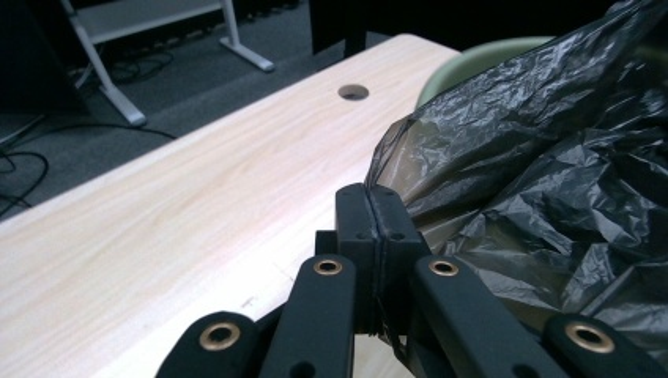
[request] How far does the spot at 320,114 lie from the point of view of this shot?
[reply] ~504 millimeters.
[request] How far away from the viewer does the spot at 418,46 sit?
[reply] ~657 millimeters.
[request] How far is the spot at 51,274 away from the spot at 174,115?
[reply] ~1457 millimeters.
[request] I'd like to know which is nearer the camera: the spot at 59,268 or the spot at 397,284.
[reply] The spot at 397,284.
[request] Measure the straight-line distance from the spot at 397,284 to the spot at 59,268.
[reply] ~378 millimeters.
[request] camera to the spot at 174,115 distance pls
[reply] ~1624 millimeters.
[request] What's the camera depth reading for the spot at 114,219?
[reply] ~368 millimeters.
